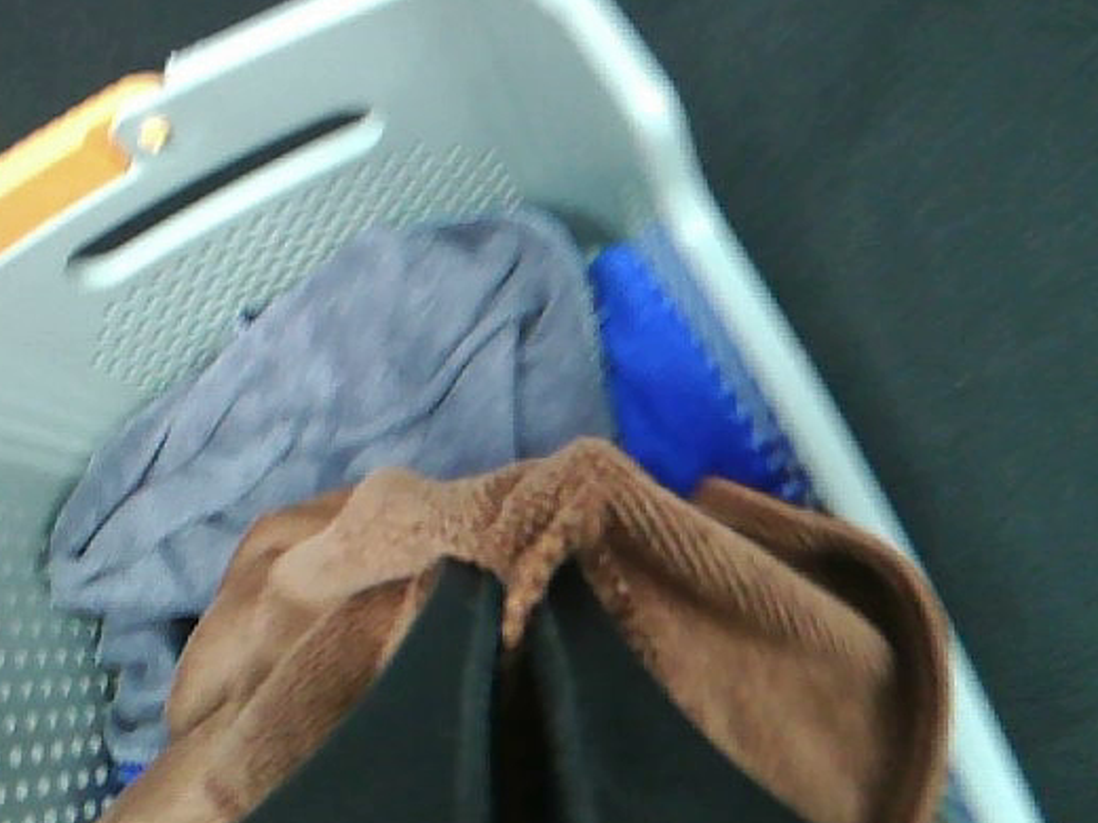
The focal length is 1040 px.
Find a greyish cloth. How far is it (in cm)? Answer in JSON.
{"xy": [362, 380], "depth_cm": 40.8}
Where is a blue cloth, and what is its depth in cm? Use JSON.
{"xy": [655, 368], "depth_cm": 39.0}
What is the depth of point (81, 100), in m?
0.548
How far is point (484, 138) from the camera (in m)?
0.378
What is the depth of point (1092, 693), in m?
0.378
